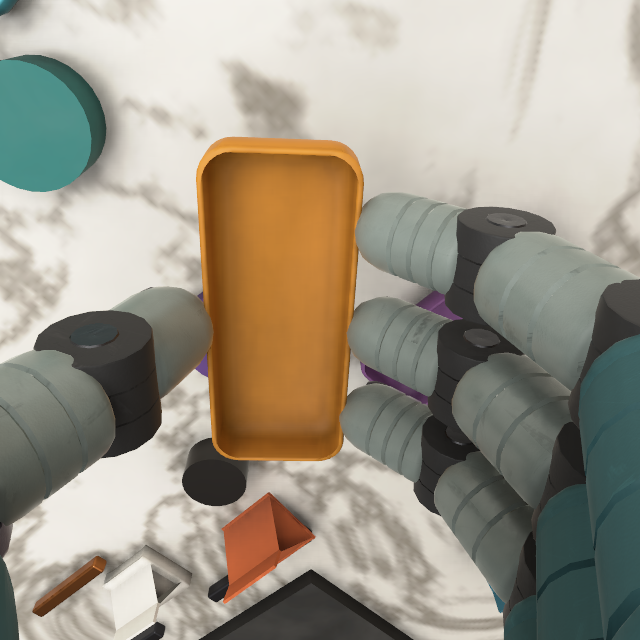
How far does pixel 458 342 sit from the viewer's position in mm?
172

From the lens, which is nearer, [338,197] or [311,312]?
[338,197]

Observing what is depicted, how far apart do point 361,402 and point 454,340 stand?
5.0 cm

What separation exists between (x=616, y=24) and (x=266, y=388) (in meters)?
0.221

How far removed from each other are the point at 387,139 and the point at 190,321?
0.490 feet

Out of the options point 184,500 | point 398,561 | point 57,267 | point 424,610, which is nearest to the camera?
point 57,267

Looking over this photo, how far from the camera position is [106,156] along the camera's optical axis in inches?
11.15

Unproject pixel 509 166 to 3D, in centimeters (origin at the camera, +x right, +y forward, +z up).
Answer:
(9.4, 28.9, 7.6)

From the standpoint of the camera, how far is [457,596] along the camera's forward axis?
0.455 m

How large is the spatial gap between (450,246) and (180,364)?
0.087m

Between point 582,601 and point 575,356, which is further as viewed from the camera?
point 575,356

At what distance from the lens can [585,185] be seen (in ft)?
0.965

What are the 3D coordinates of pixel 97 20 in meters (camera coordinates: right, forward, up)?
(-0.097, 0.254, 0.130)

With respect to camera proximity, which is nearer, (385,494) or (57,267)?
(57,267)

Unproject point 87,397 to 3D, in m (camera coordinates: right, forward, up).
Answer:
(-0.058, 0.147, -0.019)

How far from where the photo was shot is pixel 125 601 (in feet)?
1.363

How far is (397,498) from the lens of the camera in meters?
0.401

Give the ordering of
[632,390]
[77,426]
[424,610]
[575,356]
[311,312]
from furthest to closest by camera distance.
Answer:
[424,610] → [311,312] → [77,426] → [575,356] → [632,390]

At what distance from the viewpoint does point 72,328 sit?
0.542 ft

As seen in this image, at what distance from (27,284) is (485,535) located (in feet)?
0.877

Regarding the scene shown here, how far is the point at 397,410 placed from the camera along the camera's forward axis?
204 millimetres

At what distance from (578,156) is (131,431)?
0.803ft

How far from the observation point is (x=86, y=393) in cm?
14.7
